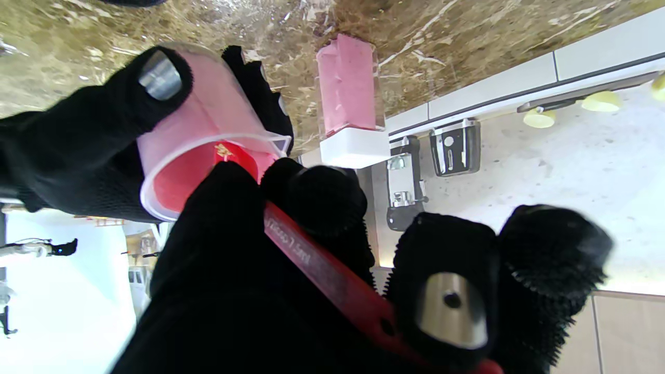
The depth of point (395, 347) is 0.059 m.
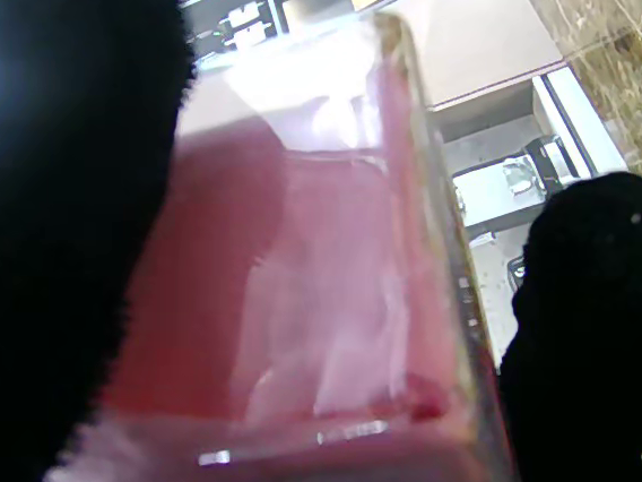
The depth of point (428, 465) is 0.065 m.
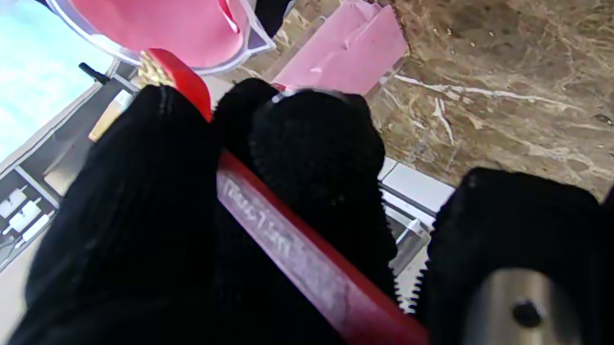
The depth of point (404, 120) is 0.481 m.
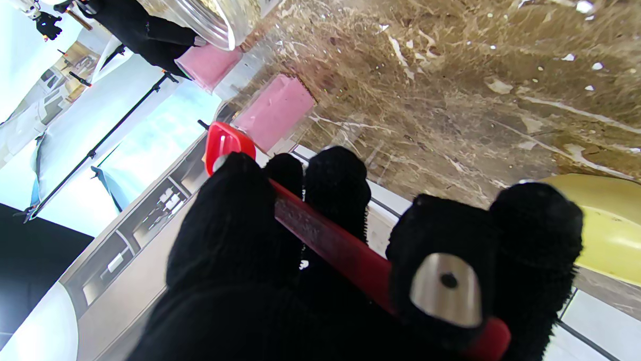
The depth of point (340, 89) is 0.324 m.
